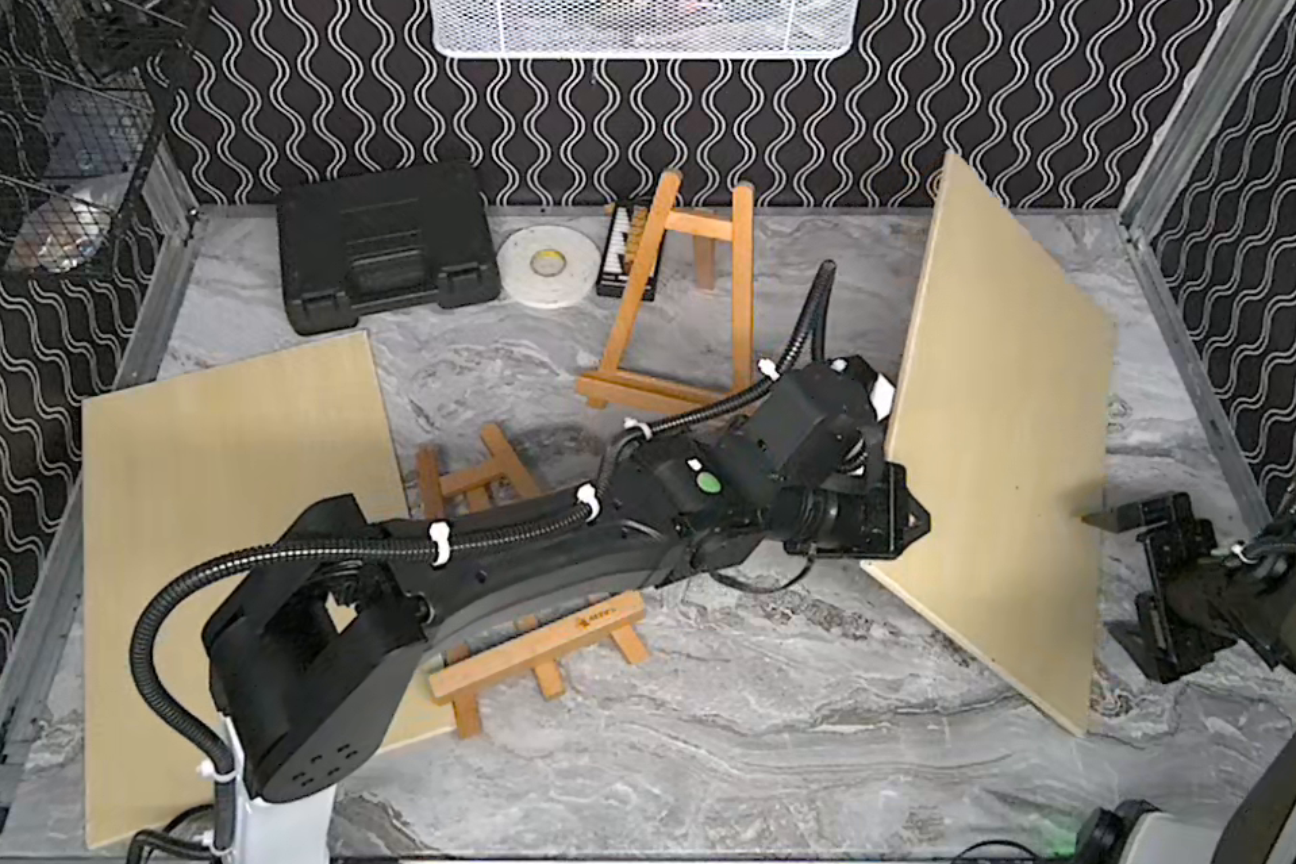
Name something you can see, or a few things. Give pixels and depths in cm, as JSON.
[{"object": "black wire mesh basket", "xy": [33, 123], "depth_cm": 95.8}, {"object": "white tape roll", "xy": [541, 265], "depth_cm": 117.3}, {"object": "black plastic tool case", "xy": [350, 248], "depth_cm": 113.3}]
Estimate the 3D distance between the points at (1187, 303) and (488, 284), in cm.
82.3
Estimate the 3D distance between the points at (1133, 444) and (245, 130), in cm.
103.5
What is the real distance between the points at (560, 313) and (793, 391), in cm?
54.2
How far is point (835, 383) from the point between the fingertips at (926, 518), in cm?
20.7
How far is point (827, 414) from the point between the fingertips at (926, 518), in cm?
23.0
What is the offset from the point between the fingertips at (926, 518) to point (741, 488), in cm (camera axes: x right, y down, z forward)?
-16.5, -4.9, -15.4
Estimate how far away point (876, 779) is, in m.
0.831
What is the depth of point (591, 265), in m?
1.165
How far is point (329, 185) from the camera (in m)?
1.223
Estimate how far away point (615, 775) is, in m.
0.832
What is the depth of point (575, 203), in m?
1.265
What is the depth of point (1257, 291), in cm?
103.9
